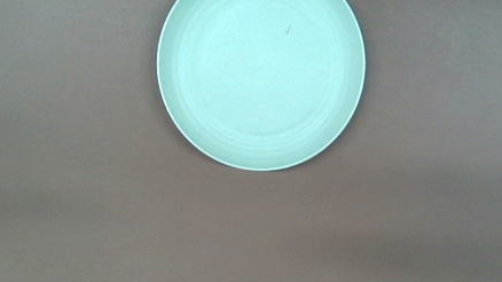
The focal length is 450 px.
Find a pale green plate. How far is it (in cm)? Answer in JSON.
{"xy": [261, 62], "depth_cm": 50.0}
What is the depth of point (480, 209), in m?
0.547
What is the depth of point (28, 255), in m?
0.570
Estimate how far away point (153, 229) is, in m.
0.559
